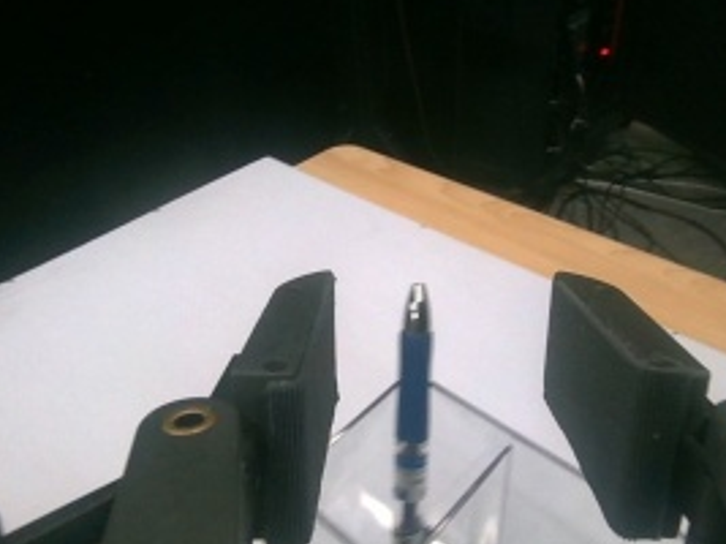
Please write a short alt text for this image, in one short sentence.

A robot gripper reaches toward a pen in a clear holder.

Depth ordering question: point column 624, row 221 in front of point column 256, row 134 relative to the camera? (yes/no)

no

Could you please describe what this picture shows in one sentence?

Two dark gripper fingers are open on either side of a blue and silver pen standing in a clear plastic container, on a table covered with a white sheet.

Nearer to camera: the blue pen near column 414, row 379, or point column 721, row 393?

the blue pen near column 414, row 379

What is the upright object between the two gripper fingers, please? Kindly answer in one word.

Pen

